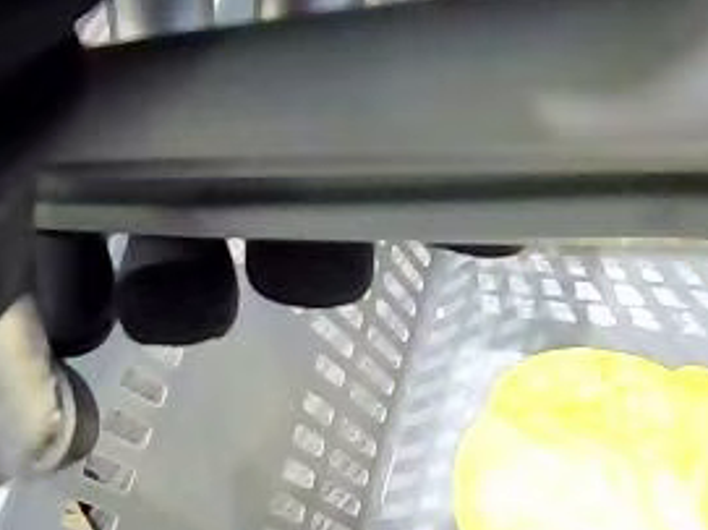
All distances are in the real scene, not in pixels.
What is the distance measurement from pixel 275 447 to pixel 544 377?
0.291 feet

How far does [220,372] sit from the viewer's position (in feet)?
0.82

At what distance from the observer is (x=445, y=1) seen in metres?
0.07

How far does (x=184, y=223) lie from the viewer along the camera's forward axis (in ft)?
0.28

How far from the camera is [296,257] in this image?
12.4 cm

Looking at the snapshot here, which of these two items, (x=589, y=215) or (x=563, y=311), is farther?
(x=563, y=311)

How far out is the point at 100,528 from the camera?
0.669ft

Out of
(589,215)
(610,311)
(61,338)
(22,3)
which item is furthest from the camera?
(610,311)

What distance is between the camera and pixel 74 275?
11.4 centimetres

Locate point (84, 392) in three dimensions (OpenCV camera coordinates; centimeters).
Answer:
(-3.7, 1.8, 10.6)

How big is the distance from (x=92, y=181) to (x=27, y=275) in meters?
0.01

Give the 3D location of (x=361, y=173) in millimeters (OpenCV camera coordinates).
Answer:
(0, -8, 72)

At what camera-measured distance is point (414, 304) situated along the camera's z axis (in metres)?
0.35

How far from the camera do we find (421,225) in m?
0.08

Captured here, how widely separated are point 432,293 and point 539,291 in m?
0.04

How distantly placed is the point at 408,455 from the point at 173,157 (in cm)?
26.7

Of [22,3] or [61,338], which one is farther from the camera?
[61,338]

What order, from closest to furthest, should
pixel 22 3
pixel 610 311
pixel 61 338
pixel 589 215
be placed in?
pixel 22 3
pixel 589 215
pixel 61 338
pixel 610 311

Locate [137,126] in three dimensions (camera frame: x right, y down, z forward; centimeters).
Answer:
(-2.1, -1.4, 7.6)

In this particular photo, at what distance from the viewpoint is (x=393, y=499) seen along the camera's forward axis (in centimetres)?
32.0
